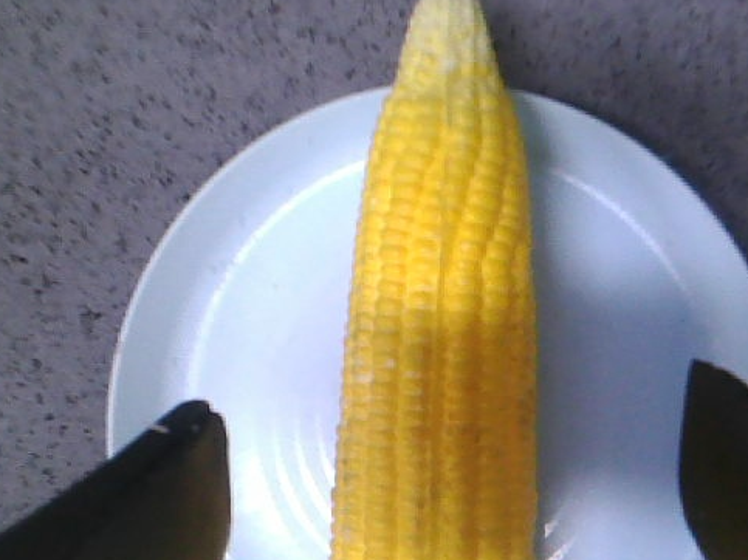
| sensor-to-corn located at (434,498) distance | 17 cm |
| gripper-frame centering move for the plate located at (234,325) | 7 cm to the left / 3 cm down |
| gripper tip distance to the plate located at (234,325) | 13 cm |
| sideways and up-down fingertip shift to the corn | 1 cm to the left / 4 cm down |
